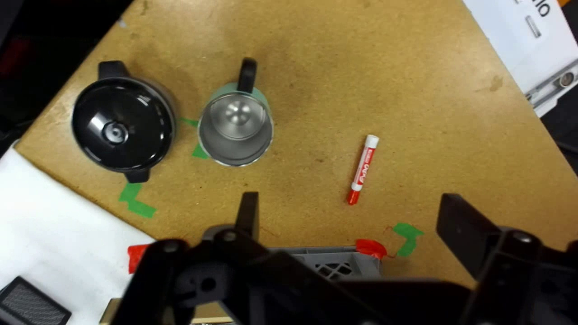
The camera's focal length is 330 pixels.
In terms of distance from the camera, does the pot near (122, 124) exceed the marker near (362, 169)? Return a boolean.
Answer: false
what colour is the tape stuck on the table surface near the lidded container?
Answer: The tape there is green.
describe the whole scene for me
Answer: The camera looks down on a worn tan table with a black lidded pot and a metal mug on the left and a red and white marker right of centre. Bits of green tape are stuck to the table, and a grey plastic bin with red tape near it sits at the bottom, partly hidden by the black gripper. White material covers the lower left corner and another white item is at the top right.
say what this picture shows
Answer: A wrist-camera view looking down at a tan tabletop with a lidded black pot, a metal mug and a red and white marker, with dark gripper parts at the bottom edge.
